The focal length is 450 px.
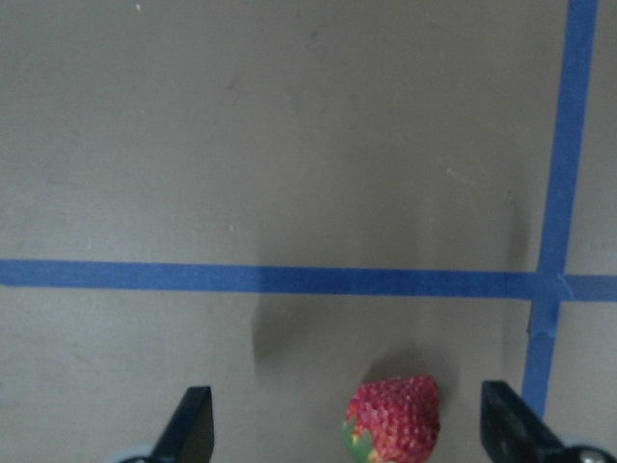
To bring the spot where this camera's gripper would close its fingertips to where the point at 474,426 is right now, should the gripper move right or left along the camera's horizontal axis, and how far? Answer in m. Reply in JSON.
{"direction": "right", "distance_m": 0.051}

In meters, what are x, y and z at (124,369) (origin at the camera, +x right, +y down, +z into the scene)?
(-0.068, 0.051, 0.166)

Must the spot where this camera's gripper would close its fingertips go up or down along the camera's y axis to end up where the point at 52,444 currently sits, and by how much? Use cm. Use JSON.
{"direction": "down", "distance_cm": 2.3}

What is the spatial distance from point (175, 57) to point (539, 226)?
0.136 meters

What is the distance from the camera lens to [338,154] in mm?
151

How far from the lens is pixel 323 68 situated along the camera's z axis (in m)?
0.146

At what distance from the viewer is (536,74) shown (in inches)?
5.77

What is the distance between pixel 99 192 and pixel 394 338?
4.57 inches

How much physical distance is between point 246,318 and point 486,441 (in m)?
0.089

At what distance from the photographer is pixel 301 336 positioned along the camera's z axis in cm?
16.4

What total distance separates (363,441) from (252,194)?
0.292ft

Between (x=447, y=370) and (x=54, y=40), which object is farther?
(x=447, y=370)

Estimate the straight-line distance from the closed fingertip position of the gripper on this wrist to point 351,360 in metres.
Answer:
0.012

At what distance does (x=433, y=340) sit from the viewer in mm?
165

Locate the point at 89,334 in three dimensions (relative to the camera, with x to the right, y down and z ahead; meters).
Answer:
(-0.080, 0.037, 0.163)

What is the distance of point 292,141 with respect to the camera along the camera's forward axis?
0.150m

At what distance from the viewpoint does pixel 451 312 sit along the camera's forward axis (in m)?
0.162

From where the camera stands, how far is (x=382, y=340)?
165 mm

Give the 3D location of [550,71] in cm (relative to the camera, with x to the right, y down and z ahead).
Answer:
(7.9, -5.3, 14.6)

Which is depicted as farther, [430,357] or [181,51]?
[430,357]

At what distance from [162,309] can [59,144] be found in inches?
2.60

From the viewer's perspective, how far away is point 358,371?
167mm

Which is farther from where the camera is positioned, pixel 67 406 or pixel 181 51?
pixel 67 406

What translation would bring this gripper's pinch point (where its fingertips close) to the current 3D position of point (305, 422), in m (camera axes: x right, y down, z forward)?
(-0.014, 0.015, 0.010)

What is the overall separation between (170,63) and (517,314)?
0.488 ft
